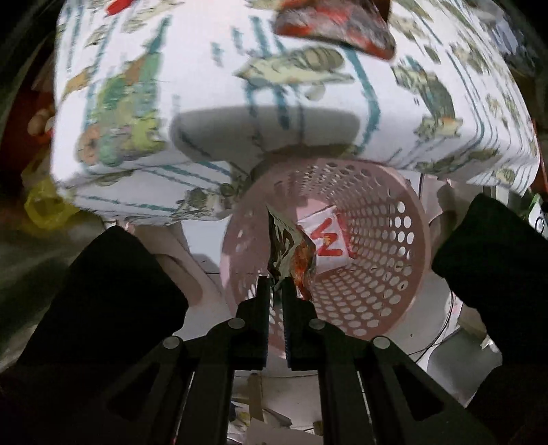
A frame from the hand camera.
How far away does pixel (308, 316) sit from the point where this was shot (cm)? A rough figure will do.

9 centimetres

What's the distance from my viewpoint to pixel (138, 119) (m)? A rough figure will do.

0.08 metres

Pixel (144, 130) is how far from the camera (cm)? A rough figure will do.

8 centimetres

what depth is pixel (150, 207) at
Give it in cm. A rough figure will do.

18 centimetres

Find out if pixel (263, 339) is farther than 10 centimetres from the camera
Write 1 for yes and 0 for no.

0

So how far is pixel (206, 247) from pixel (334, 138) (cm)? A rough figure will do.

37 centimetres

